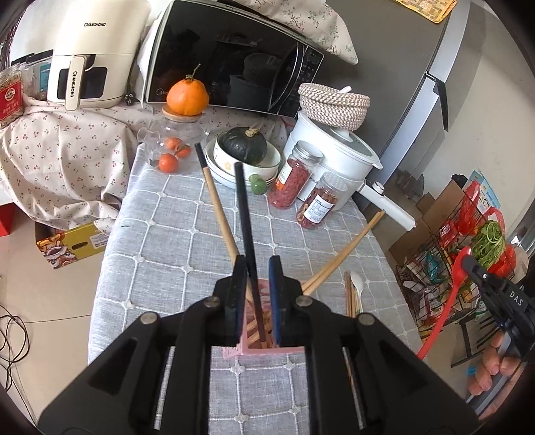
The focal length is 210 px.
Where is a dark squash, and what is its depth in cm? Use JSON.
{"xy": [244, 144], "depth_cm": 40.0}
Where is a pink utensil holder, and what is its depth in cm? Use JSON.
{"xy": [242, 349], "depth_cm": 13.8}
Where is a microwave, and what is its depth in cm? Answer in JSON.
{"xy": [255, 64], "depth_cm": 41.4}
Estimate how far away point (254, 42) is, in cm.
36.1
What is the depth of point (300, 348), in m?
0.154
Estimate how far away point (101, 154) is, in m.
0.356
